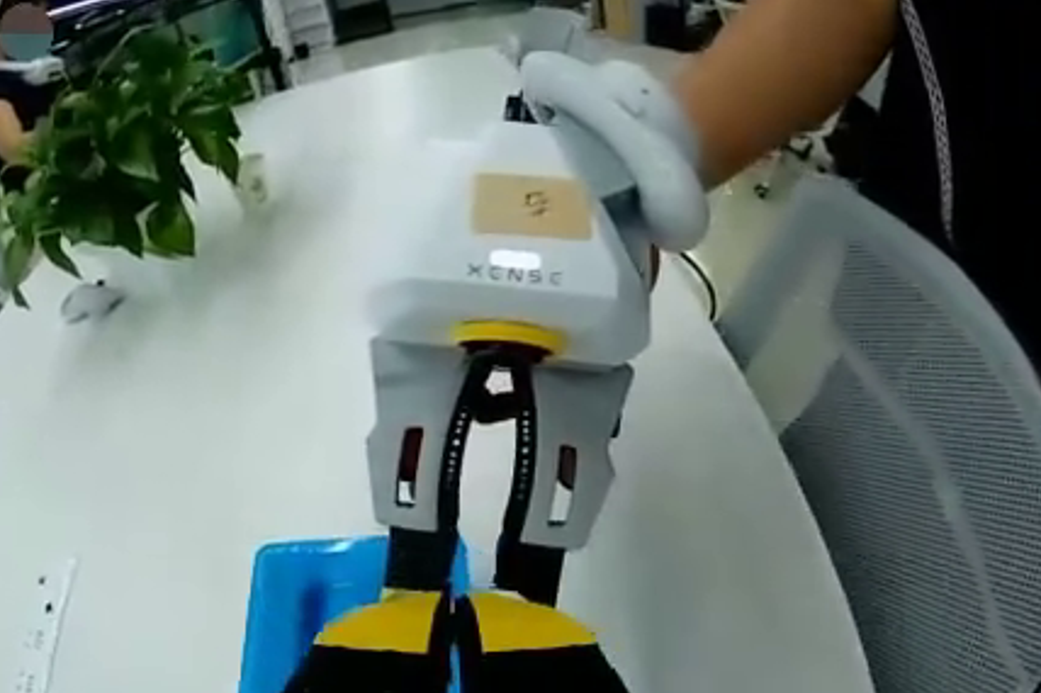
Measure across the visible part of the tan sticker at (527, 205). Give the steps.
True size ≈ 2.4 cm
Edge pixels: (473, 201), (589, 210)
Apparent size = sqrt((589 - 473)^2 + (210 - 201)^2) = 116 px
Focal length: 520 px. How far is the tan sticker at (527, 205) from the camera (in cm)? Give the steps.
Distance = focal length * true size / apparent size = 520 * 2.4 / 116 = 10.8 cm
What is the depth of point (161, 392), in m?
0.471
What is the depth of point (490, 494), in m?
0.335
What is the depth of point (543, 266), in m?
0.099
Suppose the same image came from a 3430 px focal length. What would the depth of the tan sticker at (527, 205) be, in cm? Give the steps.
Distance = focal length * true size / apparent size = 3430 * 2.4 / 116 = 71.0 cm
